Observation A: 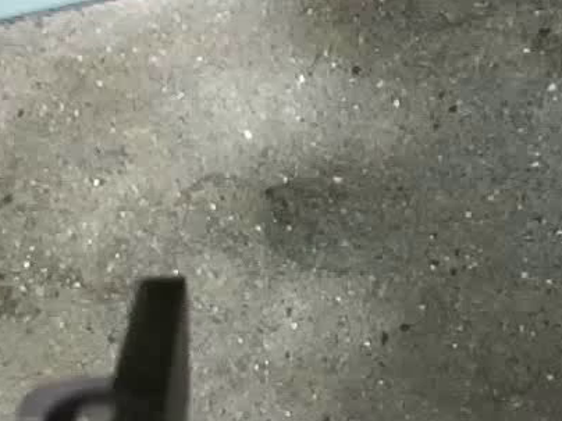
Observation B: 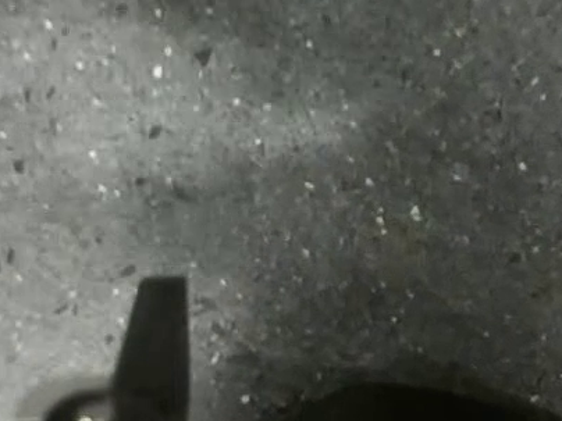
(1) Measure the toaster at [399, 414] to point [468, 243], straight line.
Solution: about 5.2 cm
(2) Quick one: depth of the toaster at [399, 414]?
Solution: about 28.9 cm
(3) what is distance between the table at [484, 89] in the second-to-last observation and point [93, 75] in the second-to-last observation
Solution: about 14.4 cm
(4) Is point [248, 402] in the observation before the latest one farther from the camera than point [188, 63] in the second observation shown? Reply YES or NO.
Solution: YES
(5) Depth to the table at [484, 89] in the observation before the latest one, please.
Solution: about 37.4 cm
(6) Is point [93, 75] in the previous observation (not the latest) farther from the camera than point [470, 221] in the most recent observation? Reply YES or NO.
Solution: YES
